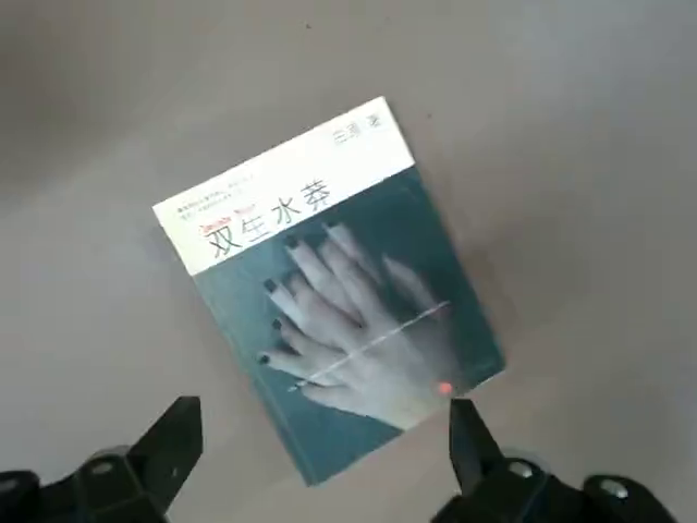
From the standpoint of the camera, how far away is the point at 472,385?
11.86 inches

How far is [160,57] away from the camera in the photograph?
0.925 feet

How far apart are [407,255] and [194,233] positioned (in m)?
0.141

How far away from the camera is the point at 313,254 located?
0.282 metres

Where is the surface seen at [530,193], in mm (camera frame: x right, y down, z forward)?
(130, -53, 302)

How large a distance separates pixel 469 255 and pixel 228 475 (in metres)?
0.250

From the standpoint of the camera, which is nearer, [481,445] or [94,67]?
[481,445]

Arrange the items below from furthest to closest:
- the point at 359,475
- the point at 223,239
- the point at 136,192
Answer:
the point at 359,475
the point at 136,192
the point at 223,239

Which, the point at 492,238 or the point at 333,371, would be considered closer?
the point at 333,371

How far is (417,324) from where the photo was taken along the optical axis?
0.294 m

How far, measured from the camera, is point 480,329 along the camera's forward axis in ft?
0.986

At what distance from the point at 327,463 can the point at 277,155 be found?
0.682 ft

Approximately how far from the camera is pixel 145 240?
11.79 inches

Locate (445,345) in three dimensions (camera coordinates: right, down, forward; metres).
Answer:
(0.067, 0.055, 0.297)

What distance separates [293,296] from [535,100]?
0.216 meters

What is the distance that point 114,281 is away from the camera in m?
0.302

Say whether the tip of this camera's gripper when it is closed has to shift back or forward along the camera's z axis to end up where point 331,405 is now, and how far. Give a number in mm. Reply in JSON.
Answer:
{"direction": "forward", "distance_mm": 130}

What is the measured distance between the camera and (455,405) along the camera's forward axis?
133 mm

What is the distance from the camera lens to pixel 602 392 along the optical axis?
32.5 cm

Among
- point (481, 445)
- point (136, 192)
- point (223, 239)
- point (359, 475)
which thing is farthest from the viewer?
point (359, 475)

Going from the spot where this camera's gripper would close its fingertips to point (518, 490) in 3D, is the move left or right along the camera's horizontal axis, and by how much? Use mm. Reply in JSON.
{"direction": "right", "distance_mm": 44}

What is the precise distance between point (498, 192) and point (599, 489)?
0.793 ft

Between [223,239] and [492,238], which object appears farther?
[492,238]

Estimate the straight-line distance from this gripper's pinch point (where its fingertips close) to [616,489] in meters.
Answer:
0.094

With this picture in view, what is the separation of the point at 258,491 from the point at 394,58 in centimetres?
33.7

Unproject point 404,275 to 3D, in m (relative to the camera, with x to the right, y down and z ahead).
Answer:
(0.037, 0.005, 0.291)

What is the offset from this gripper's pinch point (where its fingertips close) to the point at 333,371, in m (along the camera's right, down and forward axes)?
(-0.003, 0.019, 0.130)
